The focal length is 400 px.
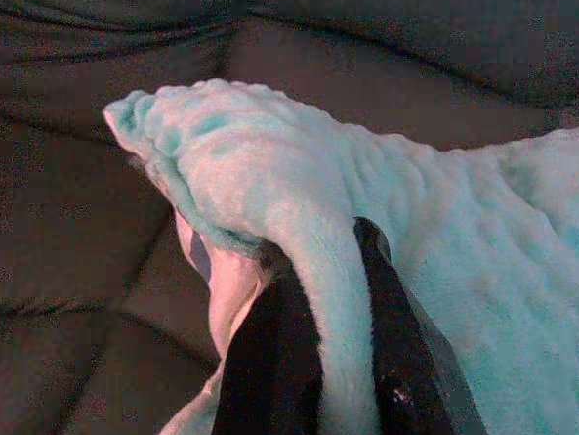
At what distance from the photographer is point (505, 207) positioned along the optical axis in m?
0.124

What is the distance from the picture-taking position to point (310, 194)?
7.3 centimetres

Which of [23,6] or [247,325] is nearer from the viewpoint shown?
[247,325]

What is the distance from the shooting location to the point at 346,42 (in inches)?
21.04

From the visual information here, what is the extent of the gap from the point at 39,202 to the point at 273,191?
484 mm

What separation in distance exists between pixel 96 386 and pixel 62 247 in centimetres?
16.0

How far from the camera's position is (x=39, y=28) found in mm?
473

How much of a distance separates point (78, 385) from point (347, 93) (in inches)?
17.74

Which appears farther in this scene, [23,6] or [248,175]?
[23,6]

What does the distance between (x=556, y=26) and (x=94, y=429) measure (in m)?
0.679

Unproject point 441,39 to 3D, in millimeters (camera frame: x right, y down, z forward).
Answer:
(203, -237, 522)

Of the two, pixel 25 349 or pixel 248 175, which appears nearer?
pixel 248 175

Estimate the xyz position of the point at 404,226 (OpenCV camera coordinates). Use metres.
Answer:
(0.036, 0.003, 0.122)

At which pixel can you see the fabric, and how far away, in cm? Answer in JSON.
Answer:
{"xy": [323, 306], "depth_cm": 6.1}

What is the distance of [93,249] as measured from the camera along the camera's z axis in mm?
445

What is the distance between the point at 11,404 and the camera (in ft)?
1.083

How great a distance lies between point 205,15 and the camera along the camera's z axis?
1.700ft

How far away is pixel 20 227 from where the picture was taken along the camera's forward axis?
43.6 centimetres
